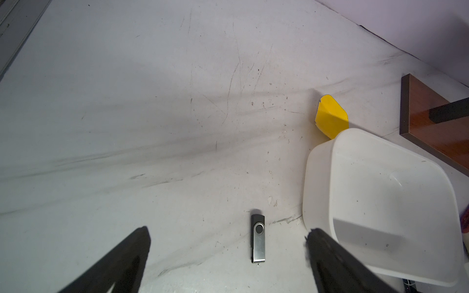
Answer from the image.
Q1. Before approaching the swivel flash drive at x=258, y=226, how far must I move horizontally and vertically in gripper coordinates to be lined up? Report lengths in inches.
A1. Right: 1.4 inches and down: 4.1 inches

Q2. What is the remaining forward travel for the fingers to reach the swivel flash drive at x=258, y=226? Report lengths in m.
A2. 0.089 metres

